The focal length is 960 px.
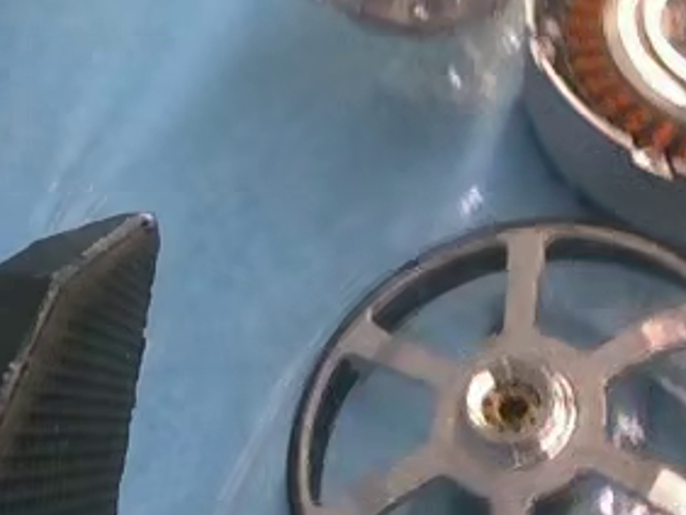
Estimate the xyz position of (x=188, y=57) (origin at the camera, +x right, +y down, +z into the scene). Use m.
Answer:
(-0.041, -0.054, 0.252)

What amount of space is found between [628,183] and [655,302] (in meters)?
0.03

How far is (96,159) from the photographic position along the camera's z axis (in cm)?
23.6

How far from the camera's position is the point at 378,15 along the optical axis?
0.19m

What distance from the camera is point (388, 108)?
23.6 centimetres

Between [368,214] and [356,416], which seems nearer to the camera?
[356,416]

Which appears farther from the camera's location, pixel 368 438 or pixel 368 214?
pixel 368 214

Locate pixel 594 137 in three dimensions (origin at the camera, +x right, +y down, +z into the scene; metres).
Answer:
(0.051, -0.024, 0.191)

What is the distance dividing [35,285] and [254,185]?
15.0cm

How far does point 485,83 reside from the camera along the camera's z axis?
0.24 meters

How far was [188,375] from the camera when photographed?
20.3 centimetres

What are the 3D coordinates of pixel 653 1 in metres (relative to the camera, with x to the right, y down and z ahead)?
(0.070, -0.058, 0.210)

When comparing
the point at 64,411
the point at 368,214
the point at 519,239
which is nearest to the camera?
the point at 64,411

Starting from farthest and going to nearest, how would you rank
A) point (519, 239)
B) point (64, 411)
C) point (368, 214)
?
point (368, 214), point (519, 239), point (64, 411)

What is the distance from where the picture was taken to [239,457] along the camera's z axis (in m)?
0.19

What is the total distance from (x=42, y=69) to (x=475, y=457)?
0.535 feet

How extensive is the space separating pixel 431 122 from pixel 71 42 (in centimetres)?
10.4

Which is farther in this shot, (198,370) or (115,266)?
(198,370)

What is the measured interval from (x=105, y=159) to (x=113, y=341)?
15.2 centimetres

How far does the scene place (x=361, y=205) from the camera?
221 mm

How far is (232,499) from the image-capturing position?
0.19 meters

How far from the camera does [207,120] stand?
9.42 inches

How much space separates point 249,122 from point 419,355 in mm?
88
